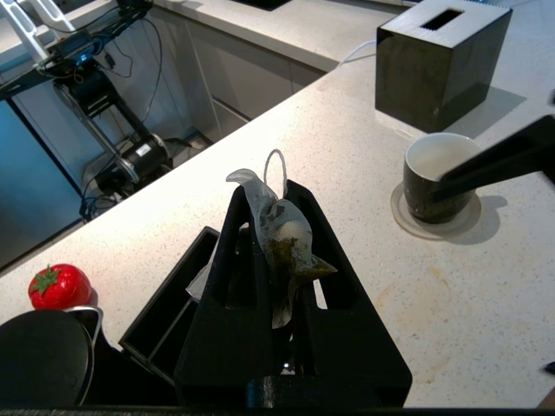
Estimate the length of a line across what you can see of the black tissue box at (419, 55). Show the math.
Real size ≈ 18.8 cm
Edges: (376, 42), (492, 78)
Size in pixels = √((492 - 376)² + (78 - 42)²) = 121 px
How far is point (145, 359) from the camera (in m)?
0.385
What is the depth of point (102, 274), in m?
0.575
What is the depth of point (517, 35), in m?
0.721
